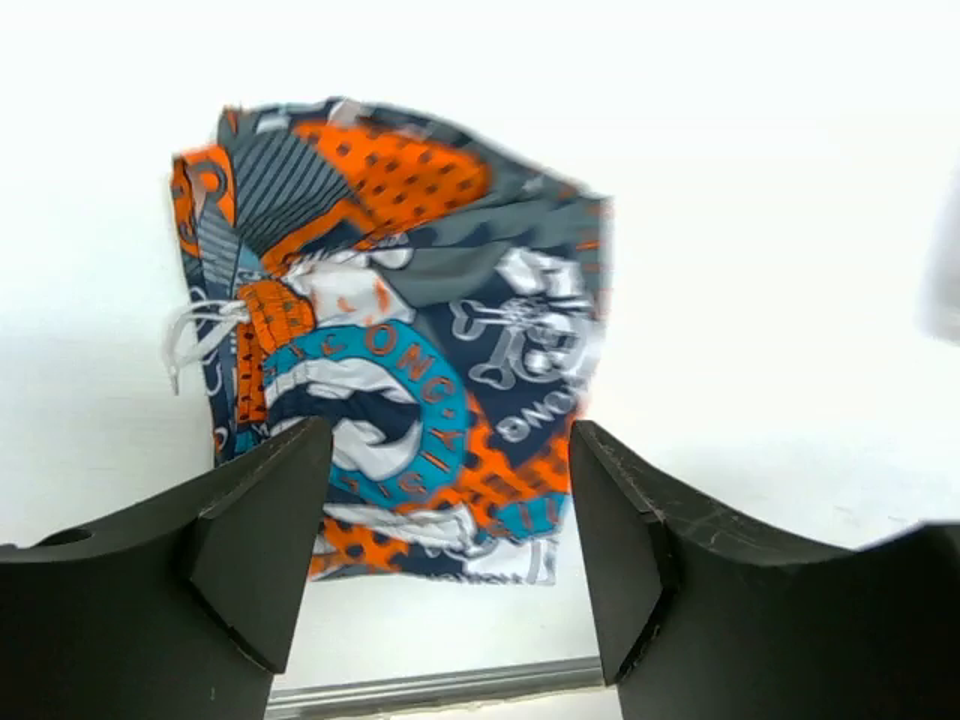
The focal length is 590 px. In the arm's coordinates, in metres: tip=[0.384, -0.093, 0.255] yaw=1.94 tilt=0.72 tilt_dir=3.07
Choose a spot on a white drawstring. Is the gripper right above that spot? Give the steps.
White drawstring: pixel (222, 312)
Where the gripper would land: (335, 314)
Error right in the image ≈ -0.061 m
Error up in the image ≈ 0.000 m
Image right, in the arm's axes = (cos(yaw), sin(yaw)) = (cos(1.94), sin(1.94)) = (-0.361, 0.933)
Image up, in the arm's axes = (-sin(yaw), cos(yaw)) = (-0.933, -0.361)
Move = error right × image right + error up × image up = -0.061 × (-0.361, 0.933) + 0.000 × (-0.933, -0.361) = (0.022, -0.057) m
Target = tip + move = (0.384, -0.093) + (0.022, -0.057) = (0.406, -0.150) m
Length of the move = √(0.022² + (-0.057)²) = 0.061 m
Lined up (within 0.02 m)? 0.061 ≥ 0.02, so no
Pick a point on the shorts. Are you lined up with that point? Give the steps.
Shorts: pixel (405, 347)
Where the gripper would land: (335, 314)
Error right in the image ≈ 0.038 m
Error up in the image ≈ -0.020 m
Image right, in the arm's axes = (cos(yaw), sin(yaw)) = (cos(1.94), sin(1.94)) = (-0.361, 0.933)
Image up, in the arm's axes = (-sin(yaw), cos(yaw)) = (-0.933, -0.361)
Move = error right × image right + error up × image up = 0.038 × (-0.361, 0.933) + (-0.020) × (-0.933, -0.361) = (0.005, 0.043) m
Target = tip + move = (0.384, -0.093) + (0.005, 0.043) = (0.389, -0.050) m
Length of the move = √(0.005² + 0.043²) = 0.043 m
Lined up (within 0.02 m)? 0.043 ≥ 0.02, so no
